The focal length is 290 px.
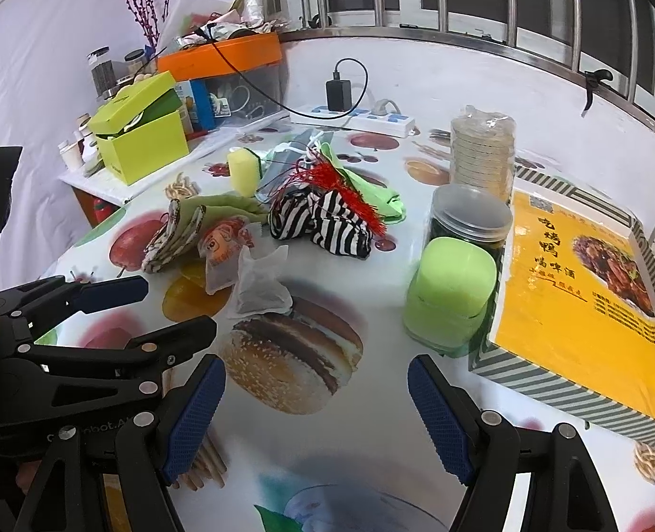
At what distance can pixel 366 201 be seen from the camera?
0.865ft

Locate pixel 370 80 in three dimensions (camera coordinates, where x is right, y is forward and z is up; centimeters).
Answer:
(10.1, 55.4, 41.5)

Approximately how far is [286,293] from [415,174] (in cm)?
25.9

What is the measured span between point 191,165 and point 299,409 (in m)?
0.41

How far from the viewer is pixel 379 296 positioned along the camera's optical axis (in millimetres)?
221

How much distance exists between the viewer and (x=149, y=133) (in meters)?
0.42

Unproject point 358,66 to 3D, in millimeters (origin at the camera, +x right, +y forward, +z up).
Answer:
(75, 543, 449)

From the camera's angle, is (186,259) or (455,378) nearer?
(455,378)

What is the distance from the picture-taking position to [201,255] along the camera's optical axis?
22.0 centimetres

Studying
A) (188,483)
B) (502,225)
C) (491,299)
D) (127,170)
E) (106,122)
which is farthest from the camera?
(127,170)

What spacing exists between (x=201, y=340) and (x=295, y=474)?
0.09m

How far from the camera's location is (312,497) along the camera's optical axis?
11.9 centimetres

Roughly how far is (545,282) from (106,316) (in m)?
0.41

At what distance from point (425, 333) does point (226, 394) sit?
0.13 meters

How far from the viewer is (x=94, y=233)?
0.961 feet

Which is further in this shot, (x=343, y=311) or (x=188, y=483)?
(x=343, y=311)

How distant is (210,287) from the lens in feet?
0.71

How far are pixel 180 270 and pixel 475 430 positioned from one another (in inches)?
10.39

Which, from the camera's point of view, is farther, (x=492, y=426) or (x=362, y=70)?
(x=362, y=70)

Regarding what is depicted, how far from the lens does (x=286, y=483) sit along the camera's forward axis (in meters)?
0.12

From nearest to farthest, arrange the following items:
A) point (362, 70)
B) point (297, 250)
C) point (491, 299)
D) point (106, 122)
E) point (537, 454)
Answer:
point (537, 454)
point (491, 299)
point (297, 250)
point (106, 122)
point (362, 70)

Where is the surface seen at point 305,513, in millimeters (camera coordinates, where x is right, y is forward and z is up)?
(-10, 112, -129)

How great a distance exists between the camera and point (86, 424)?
62mm
